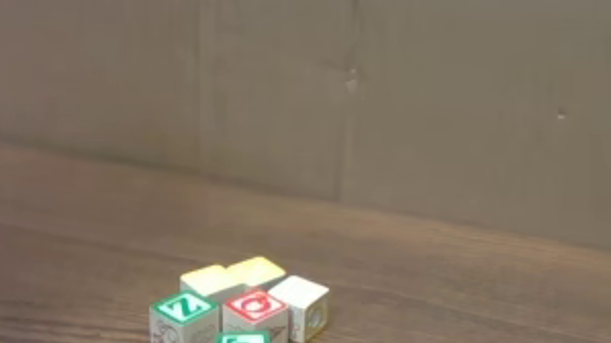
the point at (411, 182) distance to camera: 65 cm
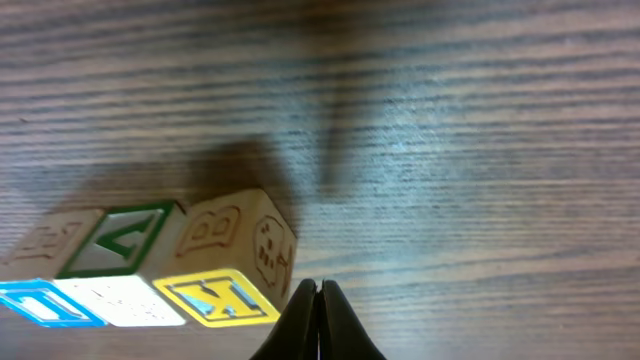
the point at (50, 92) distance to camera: 9 cm
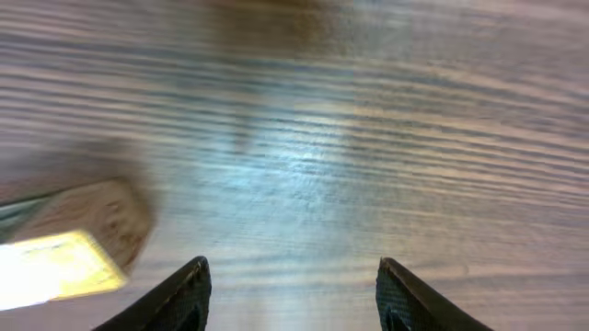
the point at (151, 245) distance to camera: 14 cm
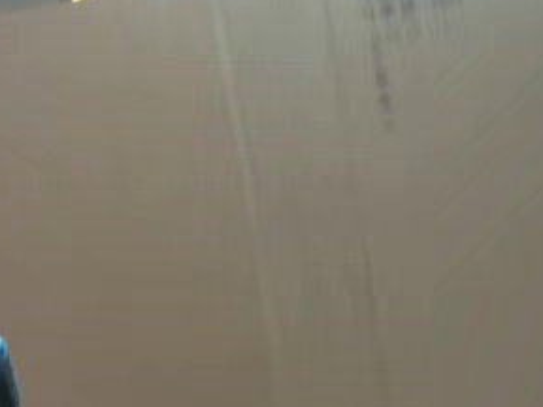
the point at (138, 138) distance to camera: 84 cm
